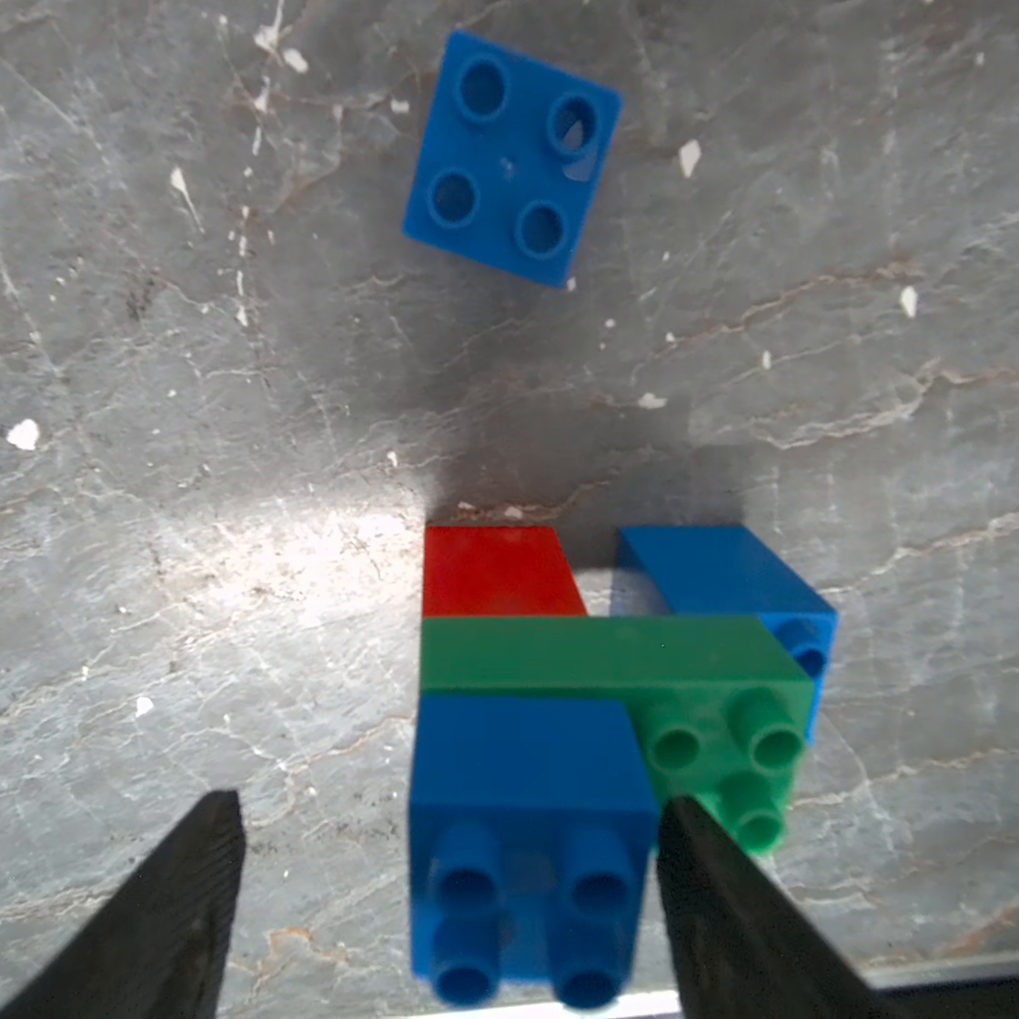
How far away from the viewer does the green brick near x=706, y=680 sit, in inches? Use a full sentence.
From the lens, the green brick near x=706, y=680 is about 3.7 inches away.
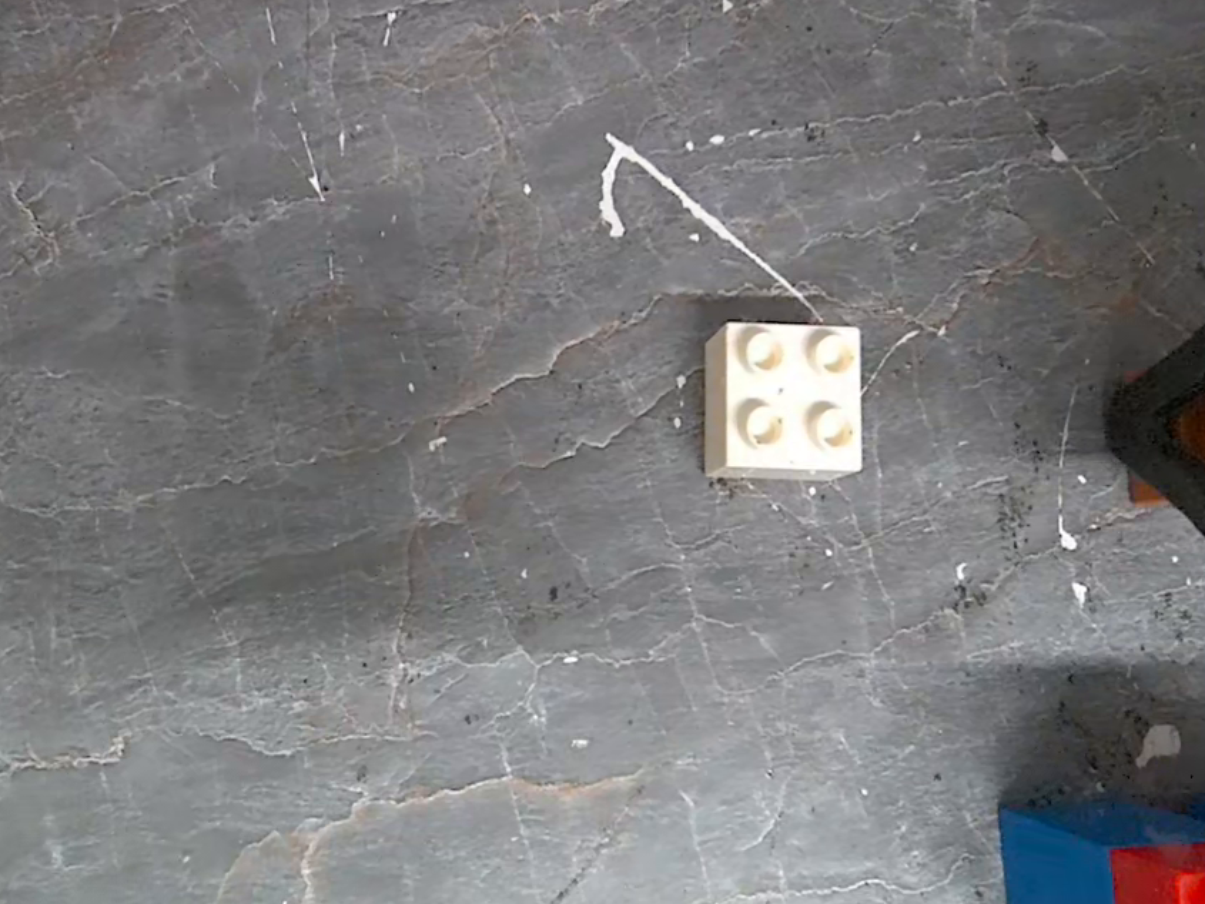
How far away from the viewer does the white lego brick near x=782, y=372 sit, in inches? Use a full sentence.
From the lens, the white lego brick near x=782, y=372 is about 8.6 inches away.
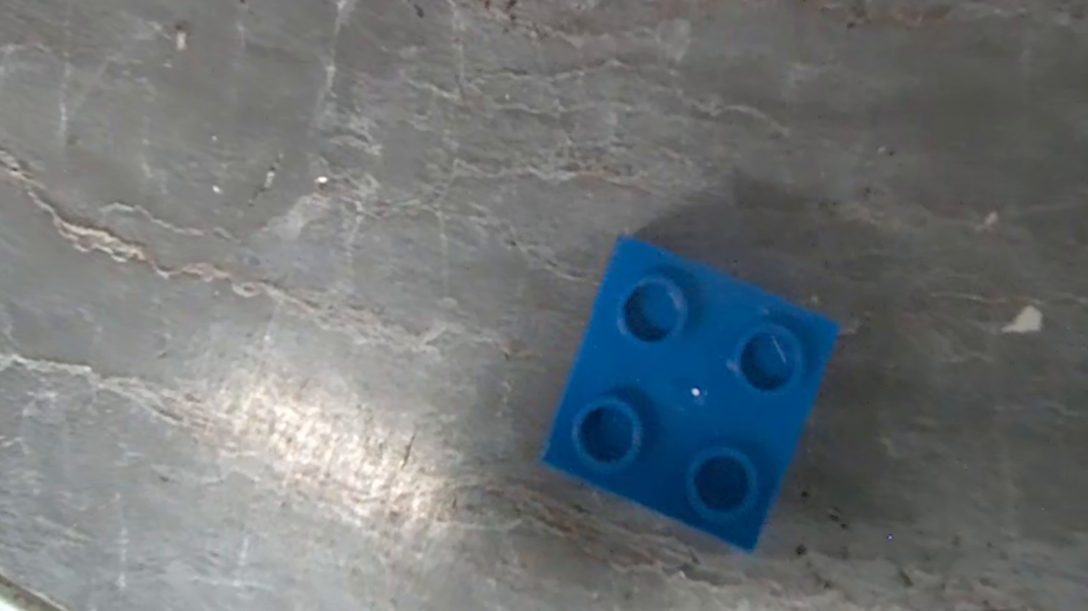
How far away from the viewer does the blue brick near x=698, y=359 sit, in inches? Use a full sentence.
From the lens, the blue brick near x=698, y=359 is about 4.8 inches away.
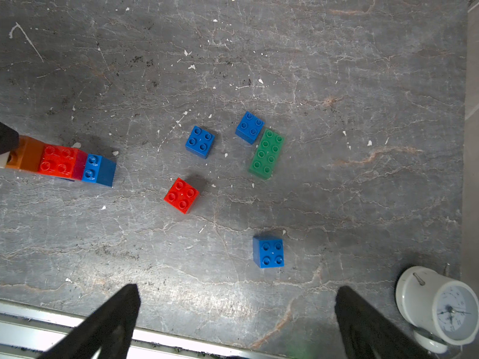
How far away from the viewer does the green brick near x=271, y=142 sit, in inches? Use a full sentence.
From the lens, the green brick near x=271, y=142 is about 11.7 inches away.
